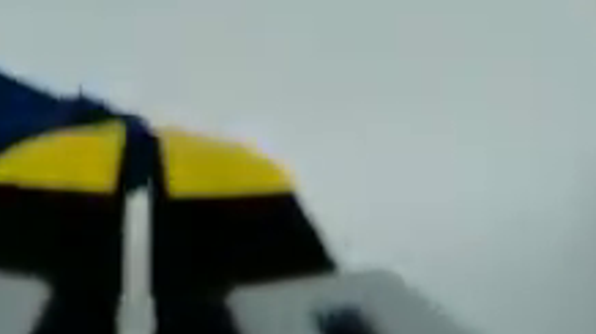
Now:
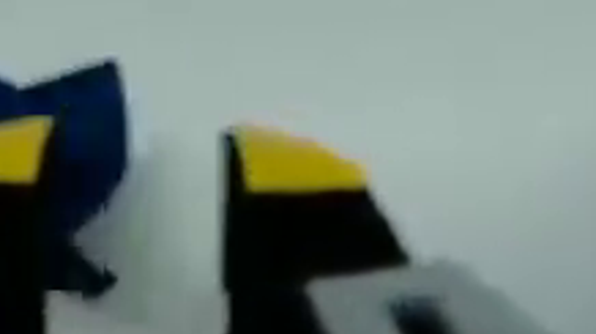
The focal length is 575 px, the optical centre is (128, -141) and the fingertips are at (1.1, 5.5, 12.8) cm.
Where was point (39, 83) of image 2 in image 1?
[74, 94]
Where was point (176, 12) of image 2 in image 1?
[192, 36]
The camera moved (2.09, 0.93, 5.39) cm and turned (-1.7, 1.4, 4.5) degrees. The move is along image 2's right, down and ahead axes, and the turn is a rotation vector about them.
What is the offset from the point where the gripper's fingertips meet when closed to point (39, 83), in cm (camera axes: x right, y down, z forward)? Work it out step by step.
Match in image 1: (74, 94)
Lens distortion: too large to triangulate
Depth by eye: about 18.1 cm
Right of the camera: about -3.0 cm
Down from the camera: about 7.5 cm
Offset = (right, down, depth) - fingertips = (-3.0, 7.5, 18.1) - (1.1, 5.5, 12.8) = (-4.1, 2.0, 5.3) cm
Would the fingertips close on that exact spot? no
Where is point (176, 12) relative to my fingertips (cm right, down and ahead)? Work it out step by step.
Match in image 1: (192, 36)
Lens distortion: too large to triangulate
Depth by eye: about 20.7 cm
Right of the camera = (x - centre x) * depth / focal length = (176 - 128) * 20.7 / 575 = 1.7 cm
Down from the camera = (y - centre y) * depth / focal length = (12 - (-141)) * 20.7 / 575 = 5.5 cm
Offset = (right, down, depth) - fingertips = (1.7, 5.5, 20.7) - (1.1, 5.5, 12.8) = (0.6, 0.0, 7.9) cm
Would the fingertips close on that exact spot? no
